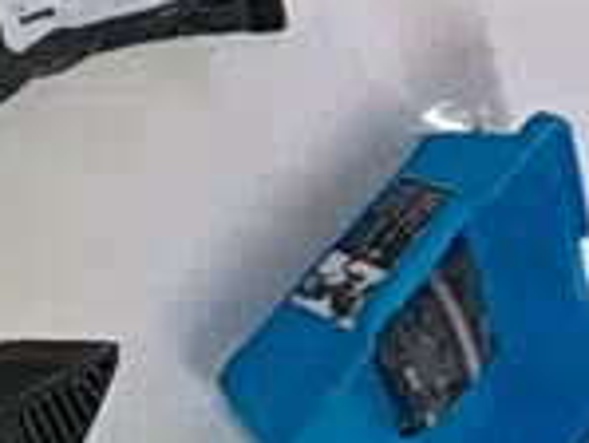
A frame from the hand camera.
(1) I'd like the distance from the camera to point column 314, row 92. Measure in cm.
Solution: 40.6 cm.
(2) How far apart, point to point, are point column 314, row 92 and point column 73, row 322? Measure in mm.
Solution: 147 mm.
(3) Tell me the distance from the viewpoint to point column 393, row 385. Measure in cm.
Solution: 50.7 cm.
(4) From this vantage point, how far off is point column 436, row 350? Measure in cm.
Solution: 49.4 cm.
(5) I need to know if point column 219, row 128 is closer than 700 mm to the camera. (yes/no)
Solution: Yes.
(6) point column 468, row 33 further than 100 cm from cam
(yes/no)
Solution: No.
